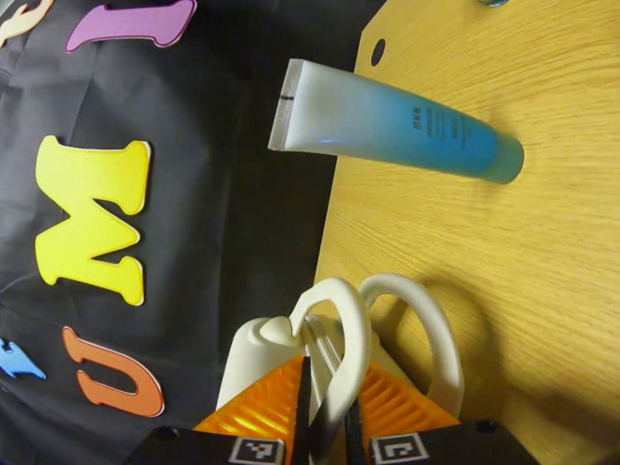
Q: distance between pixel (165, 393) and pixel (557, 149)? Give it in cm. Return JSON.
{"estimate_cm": 82.1}
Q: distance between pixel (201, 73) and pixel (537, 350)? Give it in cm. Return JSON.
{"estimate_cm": 63.4}
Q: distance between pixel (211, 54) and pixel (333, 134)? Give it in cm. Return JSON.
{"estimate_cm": 54.0}
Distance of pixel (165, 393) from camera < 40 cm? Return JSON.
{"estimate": false}
